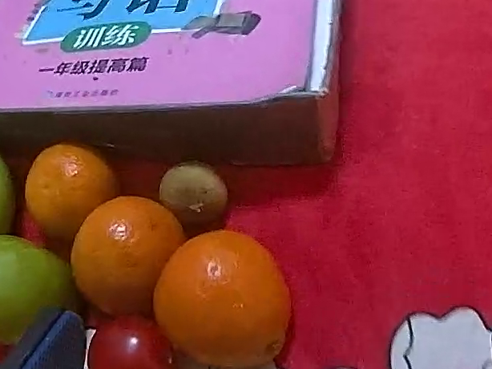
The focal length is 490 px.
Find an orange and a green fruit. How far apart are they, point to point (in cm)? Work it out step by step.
Orange: at (223, 305), depth ~ 13.0 cm
Green fruit: at (5, 279), depth ~ 13.0 cm
Difference across the image ~ 6.9 cm
Depth difference = 13.0 - 13.0 = 0.0 cm
Straight-line distance = sqrt(difference across the image**2 + depth difference**2) = sqrt(6.9**2 + 0.0**2) = 6.9 cm
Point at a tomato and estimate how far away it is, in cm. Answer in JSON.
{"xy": [129, 352], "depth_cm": 13.6}
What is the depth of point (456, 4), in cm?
21.8
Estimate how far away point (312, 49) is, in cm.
20.8
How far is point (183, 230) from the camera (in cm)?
16.9
